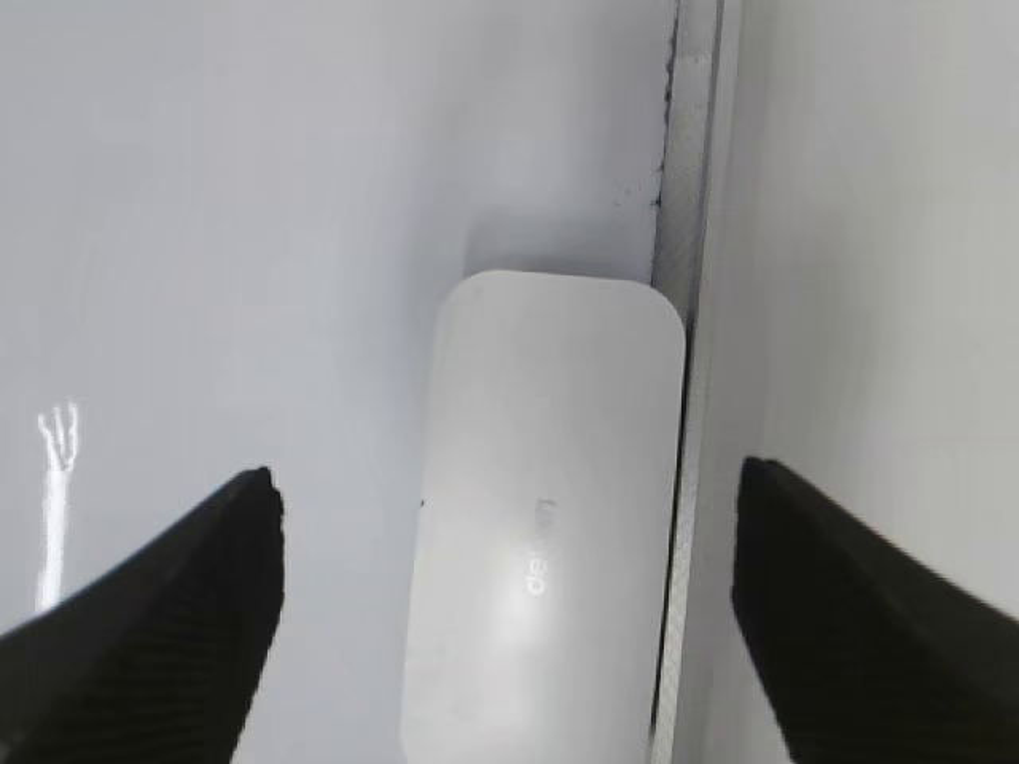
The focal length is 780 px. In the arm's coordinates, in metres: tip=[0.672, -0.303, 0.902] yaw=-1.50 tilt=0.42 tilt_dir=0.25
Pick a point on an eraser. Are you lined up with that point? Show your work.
Eraser: pixel (546, 524)
Going straight down, the gripper lands at: (525, 441)
Gap right in the image ≈ 0.005 m
Gap up in the image ≈ -0.022 m
Image right, in the arm's axes = (cos(yaw), sin(yaw)) = (cos(-1.50), sin(-1.50)) = (0.071, -0.997)
Image up, in the arm's axes = (-sin(yaw), cos(yaw)) = (0.997, 0.071)
Move = gap right × image right + gap up × image up = 0.005 × (0.071, -0.997) + (-0.022) × (0.997, 0.071) = (-0.022, -0.007) m
Target = tip + move = (0.672, -0.303) + (-0.022, -0.007) = (0.650, -0.310) m
Length of the move = √((-0.022)² + (-0.007)²) = 0.023 m
Lined up (within 0.02 m)? 0.023 ≥ 0.02, so no
